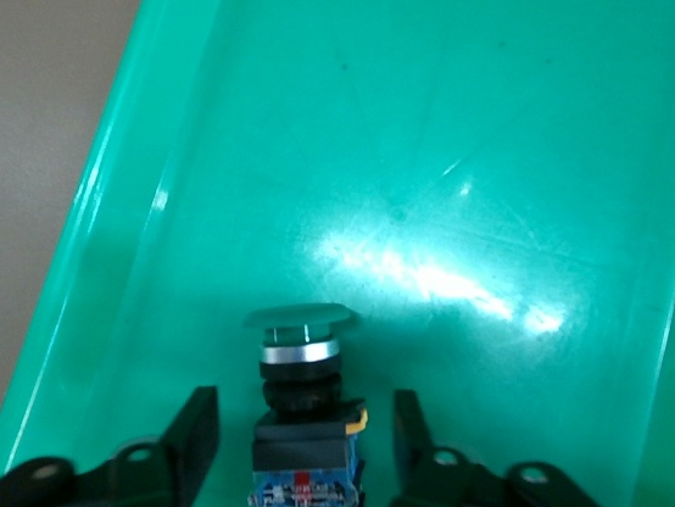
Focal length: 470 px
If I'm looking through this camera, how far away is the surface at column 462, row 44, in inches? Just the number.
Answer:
7.7
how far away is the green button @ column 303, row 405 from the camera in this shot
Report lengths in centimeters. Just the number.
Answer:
16.0
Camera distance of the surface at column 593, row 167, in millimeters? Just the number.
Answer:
181
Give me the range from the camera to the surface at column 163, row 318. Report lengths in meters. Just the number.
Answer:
0.201
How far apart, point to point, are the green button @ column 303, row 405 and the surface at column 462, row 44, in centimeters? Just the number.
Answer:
15.7
